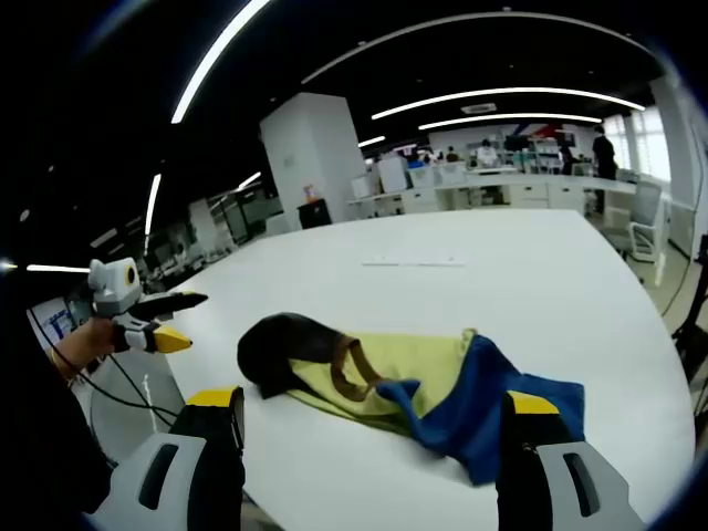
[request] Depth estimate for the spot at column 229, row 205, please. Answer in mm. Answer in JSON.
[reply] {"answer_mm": 4788}
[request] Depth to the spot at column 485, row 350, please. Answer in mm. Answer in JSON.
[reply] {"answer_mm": 218}
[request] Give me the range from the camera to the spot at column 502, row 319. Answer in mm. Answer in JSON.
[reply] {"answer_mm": 319}
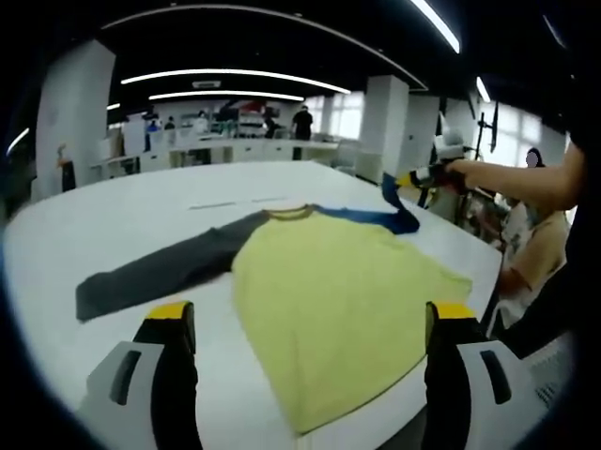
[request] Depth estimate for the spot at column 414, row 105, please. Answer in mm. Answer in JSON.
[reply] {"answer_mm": 4006}
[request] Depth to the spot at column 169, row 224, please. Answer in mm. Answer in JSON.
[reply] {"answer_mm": 369}
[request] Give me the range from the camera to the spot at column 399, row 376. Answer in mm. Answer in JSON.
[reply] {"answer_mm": 147}
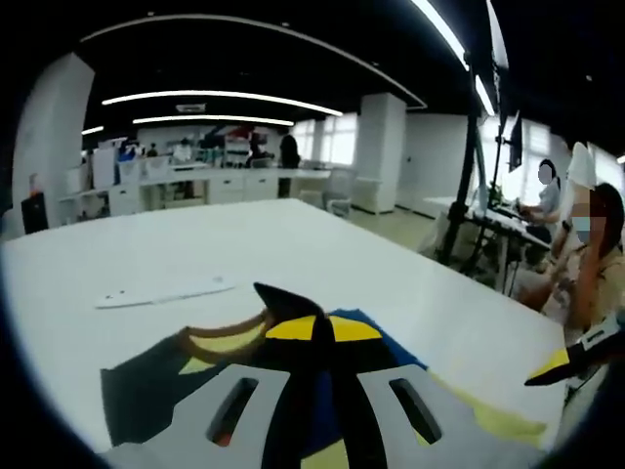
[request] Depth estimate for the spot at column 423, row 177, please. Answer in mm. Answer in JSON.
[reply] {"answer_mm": 4235}
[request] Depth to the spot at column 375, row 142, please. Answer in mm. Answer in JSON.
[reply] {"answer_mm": 3924}
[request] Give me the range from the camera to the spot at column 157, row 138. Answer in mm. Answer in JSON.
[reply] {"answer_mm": 4112}
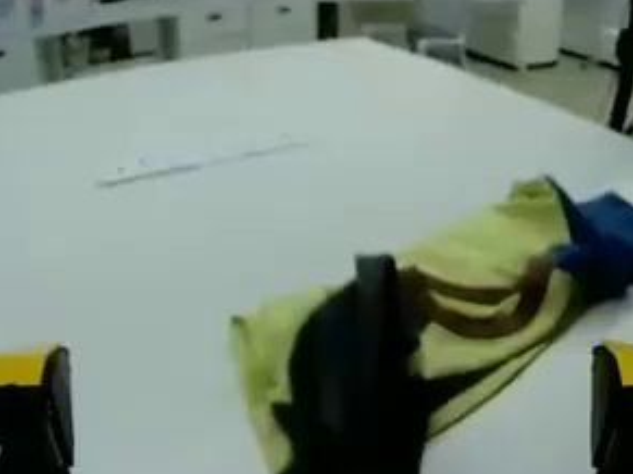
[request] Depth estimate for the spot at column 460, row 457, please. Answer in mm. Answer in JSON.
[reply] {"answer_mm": 236}
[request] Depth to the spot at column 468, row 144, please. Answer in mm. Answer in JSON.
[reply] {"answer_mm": 592}
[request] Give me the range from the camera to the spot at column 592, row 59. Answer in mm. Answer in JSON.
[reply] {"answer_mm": 4074}
